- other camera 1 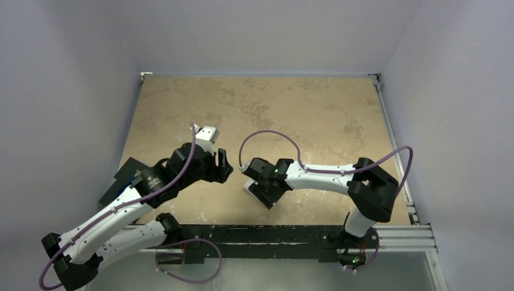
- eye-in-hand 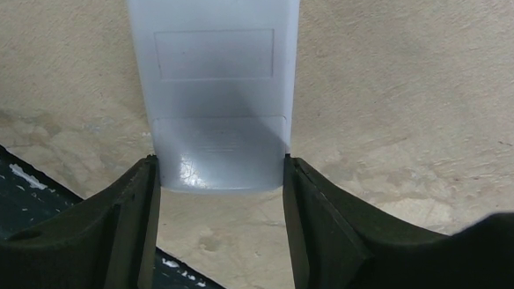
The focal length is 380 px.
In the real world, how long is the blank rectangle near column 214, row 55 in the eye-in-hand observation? 1.4 inches
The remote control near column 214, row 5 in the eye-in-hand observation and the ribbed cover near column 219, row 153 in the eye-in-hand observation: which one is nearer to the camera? the remote control
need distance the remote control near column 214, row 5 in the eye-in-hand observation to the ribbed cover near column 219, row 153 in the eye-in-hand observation 2.2 inches
